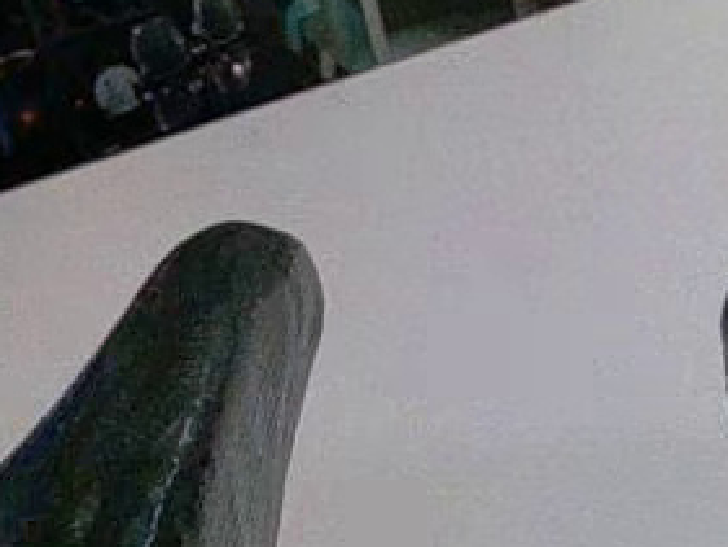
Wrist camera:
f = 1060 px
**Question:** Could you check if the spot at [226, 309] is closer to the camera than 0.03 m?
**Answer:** no

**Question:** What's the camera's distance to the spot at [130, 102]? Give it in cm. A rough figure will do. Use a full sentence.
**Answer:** From the viewpoint of this photo, the spot at [130, 102] is 95 cm away.

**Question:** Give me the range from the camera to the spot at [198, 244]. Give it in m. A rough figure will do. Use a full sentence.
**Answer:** In this image, the depth of the spot at [198, 244] is roughly 0.10 m.

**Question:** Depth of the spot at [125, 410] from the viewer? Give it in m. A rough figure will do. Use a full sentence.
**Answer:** From where the picture was taken, the spot at [125, 410] is about 0.07 m away.

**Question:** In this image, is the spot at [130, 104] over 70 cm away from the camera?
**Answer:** yes

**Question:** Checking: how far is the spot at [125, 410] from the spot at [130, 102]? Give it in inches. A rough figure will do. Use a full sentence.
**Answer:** Measured point to point, the spot at [125, 410] and the spot at [130, 102] are 36 in apart.

